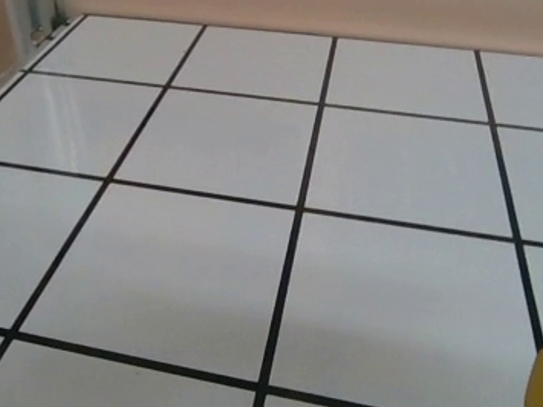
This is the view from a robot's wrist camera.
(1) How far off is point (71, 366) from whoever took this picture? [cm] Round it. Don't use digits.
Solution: Twenty-two centimetres.
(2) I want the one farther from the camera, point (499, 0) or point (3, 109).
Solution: Point (499, 0).
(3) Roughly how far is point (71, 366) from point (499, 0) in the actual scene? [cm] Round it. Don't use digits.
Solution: Thirty-nine centimetres.
